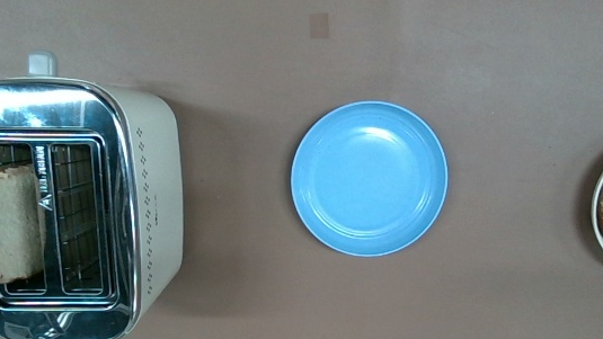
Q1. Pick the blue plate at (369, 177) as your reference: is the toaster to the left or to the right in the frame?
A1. left

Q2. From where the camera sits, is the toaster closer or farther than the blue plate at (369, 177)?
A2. closer

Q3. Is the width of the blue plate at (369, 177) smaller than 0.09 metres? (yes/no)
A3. No

